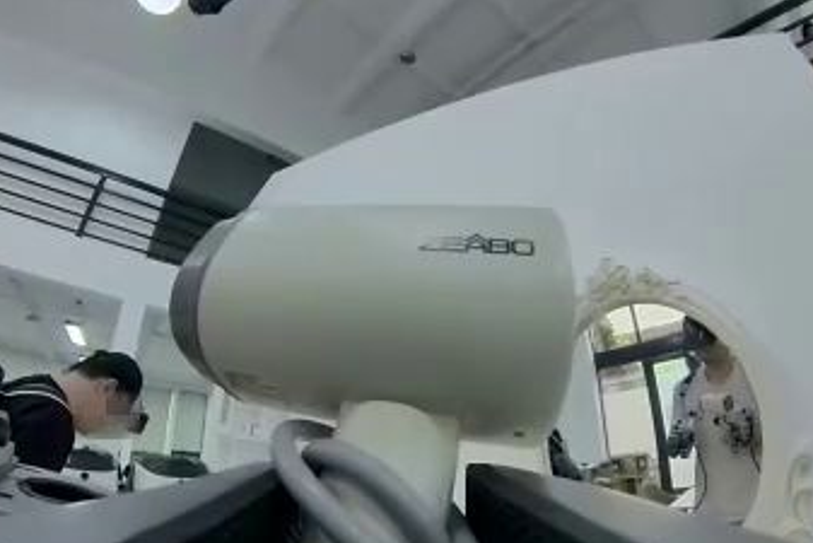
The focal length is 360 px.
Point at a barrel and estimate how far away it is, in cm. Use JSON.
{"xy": [372, 314], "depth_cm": 8.7}
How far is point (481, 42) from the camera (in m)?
4.12
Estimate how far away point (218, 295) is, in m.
0.10
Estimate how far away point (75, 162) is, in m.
2.90
